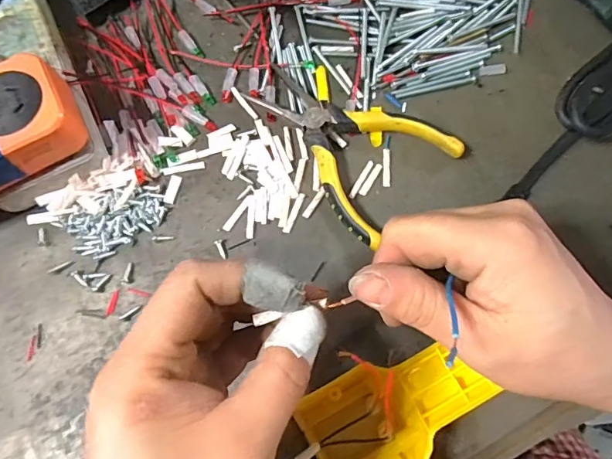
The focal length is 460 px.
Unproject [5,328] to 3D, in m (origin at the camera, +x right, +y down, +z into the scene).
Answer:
(-0.189, 0.061, 0.310)

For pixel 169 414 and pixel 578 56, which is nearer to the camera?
pixel 169 414

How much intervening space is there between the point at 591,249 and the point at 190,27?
1.106 ft

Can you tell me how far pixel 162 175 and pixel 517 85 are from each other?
0.269 metres

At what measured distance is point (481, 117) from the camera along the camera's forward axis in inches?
13.06

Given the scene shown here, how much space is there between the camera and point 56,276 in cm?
31.1

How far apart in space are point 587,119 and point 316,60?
19.5 cm

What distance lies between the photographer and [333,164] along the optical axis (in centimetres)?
30.7

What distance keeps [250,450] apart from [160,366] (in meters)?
0.039

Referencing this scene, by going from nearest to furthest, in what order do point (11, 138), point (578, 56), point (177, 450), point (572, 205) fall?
1. point (177, 450)
2. point (11, 138)
3. point (572, 205)
4. point (578, 56)

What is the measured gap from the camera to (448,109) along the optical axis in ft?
1.099

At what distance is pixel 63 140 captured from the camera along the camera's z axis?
0.911ft

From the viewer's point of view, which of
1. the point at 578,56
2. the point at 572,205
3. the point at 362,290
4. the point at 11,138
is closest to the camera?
the point at 362,290

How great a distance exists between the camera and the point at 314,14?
0.354 m

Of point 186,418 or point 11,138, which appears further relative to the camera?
point 11,138

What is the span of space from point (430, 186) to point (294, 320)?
0.181 metres

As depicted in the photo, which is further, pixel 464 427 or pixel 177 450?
pixel 464 427

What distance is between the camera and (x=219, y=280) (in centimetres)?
16.3

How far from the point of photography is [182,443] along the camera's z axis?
148 millimetres

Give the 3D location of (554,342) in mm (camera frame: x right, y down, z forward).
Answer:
(85, 39, 157)

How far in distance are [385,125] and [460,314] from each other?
179 mm

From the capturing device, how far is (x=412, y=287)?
0.169 m

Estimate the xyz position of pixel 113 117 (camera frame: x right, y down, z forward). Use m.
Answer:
(-0.137, -0.082, 0.337)
